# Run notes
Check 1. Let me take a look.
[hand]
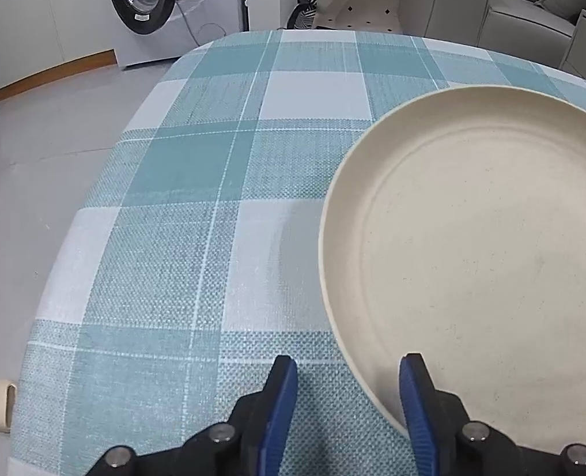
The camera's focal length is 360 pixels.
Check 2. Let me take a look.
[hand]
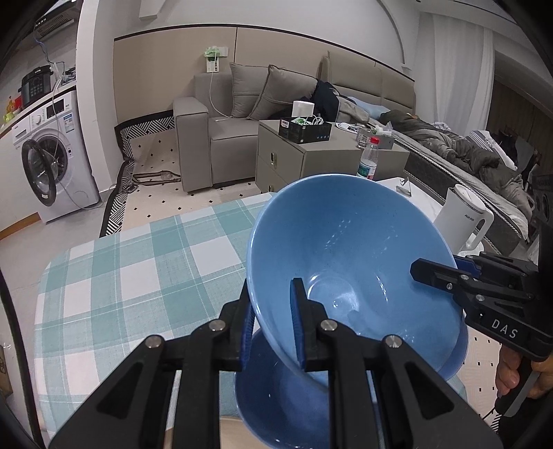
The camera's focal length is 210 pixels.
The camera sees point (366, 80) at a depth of 1.842 metres.
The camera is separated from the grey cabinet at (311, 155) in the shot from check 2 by 0.697 metres.
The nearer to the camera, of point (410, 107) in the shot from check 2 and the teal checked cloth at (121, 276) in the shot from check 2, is the teal checked cloth at (121, 276) in the shot from check 2.
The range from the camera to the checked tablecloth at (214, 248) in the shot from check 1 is 0.168 metres.
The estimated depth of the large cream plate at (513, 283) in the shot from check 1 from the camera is 0.140 metres.
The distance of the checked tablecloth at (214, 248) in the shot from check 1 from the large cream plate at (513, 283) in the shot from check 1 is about 0.143 metres.
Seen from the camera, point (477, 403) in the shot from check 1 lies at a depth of 0.113 metres.
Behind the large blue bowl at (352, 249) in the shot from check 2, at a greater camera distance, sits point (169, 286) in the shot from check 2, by 0.123 metres.
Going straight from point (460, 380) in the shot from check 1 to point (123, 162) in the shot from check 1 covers 0.231 metres.
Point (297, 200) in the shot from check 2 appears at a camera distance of 0.158 metres.
